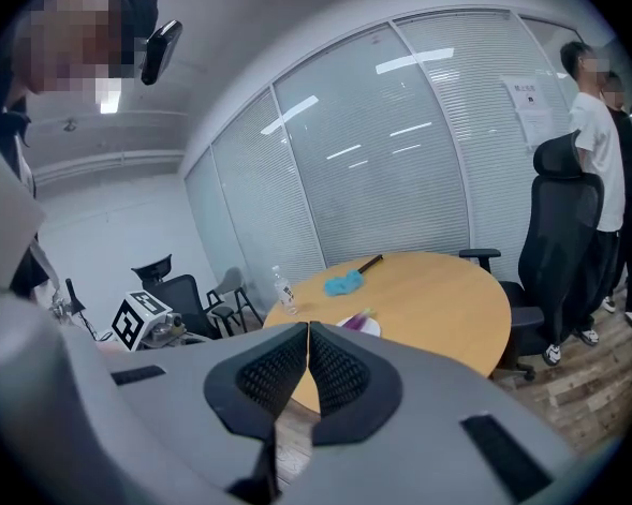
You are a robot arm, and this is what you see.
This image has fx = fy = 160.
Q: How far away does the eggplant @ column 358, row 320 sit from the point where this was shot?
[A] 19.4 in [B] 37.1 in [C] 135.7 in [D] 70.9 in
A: [A] 19.4 in
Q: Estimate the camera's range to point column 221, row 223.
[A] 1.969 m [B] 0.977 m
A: [A] 1.969 m
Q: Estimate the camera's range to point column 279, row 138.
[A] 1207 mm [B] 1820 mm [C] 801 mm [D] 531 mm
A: [A] 1207 mm
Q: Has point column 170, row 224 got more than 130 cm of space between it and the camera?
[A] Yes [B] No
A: [A] Yes
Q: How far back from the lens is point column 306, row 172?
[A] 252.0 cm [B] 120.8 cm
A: [B] 120.8 cm
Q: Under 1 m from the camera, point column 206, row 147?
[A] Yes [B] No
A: [B] No
